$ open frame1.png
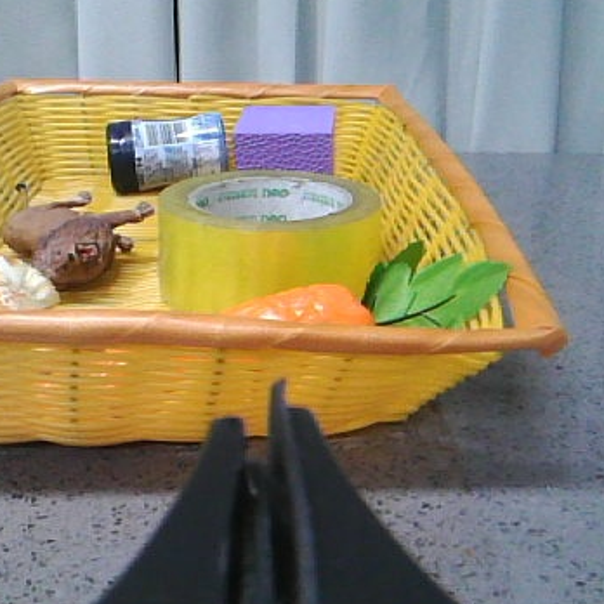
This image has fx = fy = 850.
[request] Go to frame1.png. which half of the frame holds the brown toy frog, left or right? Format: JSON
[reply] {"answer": "left"}
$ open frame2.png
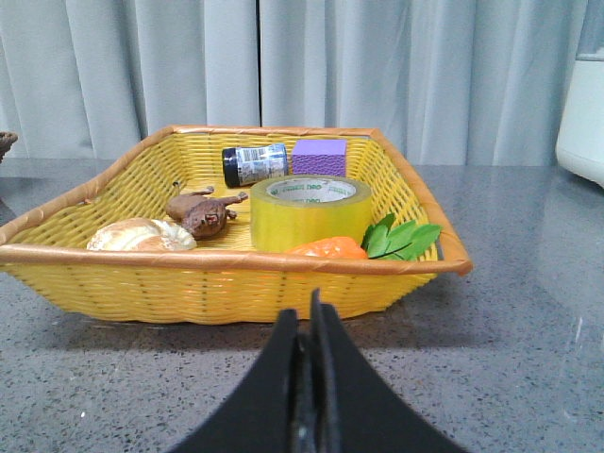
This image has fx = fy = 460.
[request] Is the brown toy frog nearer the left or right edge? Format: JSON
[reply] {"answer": "left"}
